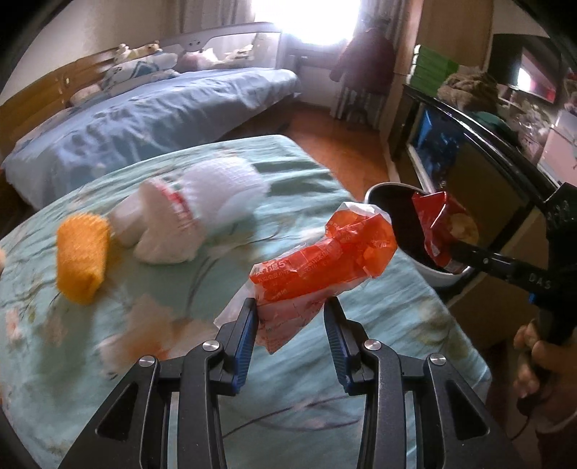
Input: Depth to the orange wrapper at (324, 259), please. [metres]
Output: 0.109
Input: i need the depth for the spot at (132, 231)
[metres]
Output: 0.179
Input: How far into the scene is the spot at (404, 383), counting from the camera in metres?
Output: 0.063
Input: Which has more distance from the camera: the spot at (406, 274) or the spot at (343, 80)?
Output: spot at (343, 80)
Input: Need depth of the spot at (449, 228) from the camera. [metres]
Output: 0.162
